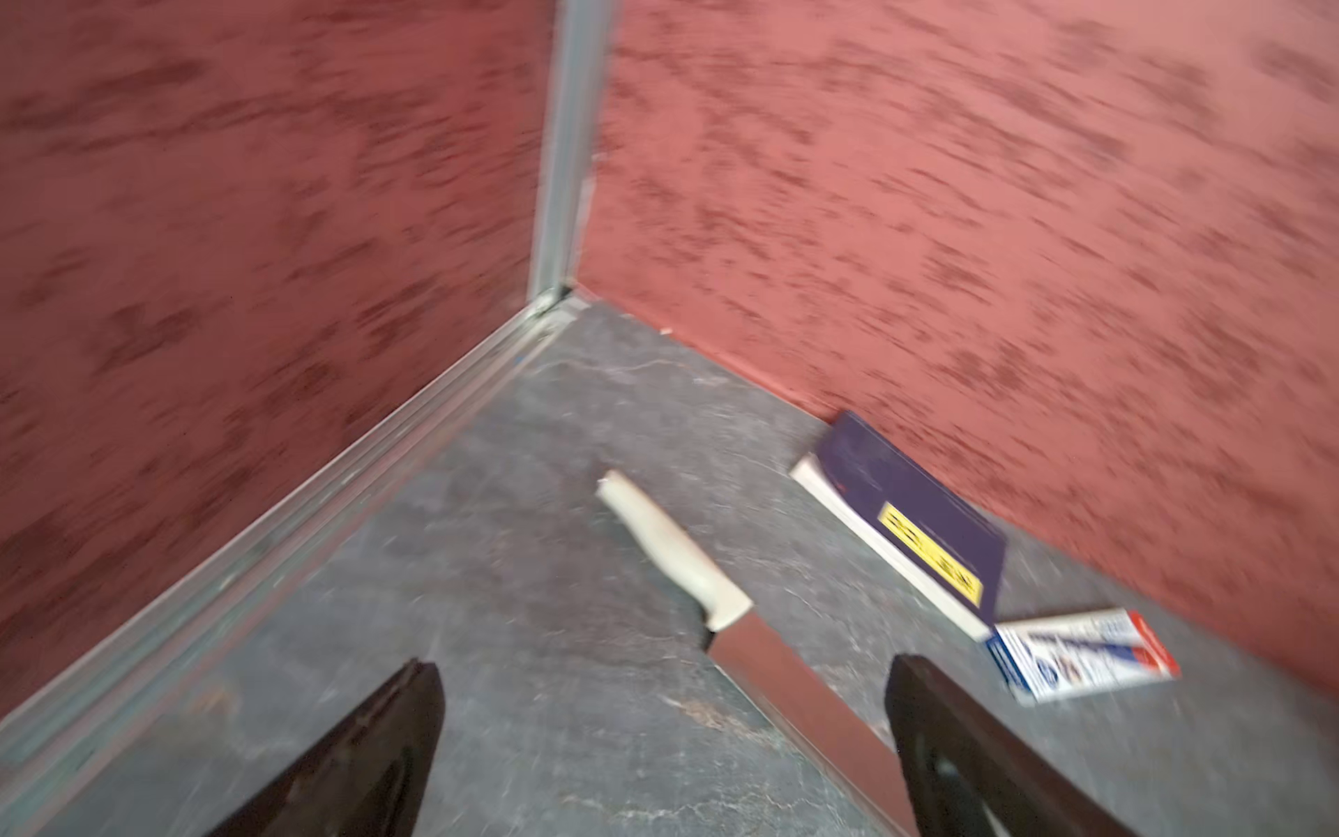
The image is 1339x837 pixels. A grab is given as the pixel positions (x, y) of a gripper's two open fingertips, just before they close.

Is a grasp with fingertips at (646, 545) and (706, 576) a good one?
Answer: No

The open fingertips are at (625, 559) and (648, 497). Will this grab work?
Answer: Yes

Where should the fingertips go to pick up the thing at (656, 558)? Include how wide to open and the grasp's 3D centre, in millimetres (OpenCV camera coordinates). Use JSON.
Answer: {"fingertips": [[645, 585], [697, 536]], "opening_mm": 55, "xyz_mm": [5, 94, 327]}

